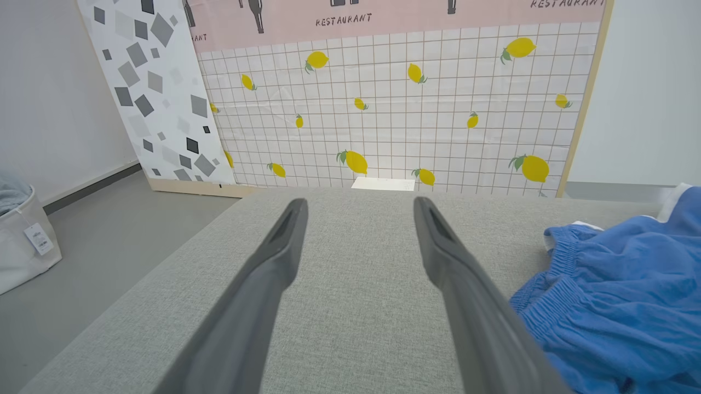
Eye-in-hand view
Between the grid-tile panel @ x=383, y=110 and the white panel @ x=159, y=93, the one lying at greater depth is the white panel.
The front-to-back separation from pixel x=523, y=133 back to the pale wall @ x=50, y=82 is 17.3 inches.
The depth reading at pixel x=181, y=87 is 41.6 inches.
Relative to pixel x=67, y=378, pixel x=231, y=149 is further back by 35.9 inches.
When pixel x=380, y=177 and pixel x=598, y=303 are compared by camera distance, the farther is pixel x=380, y=177.
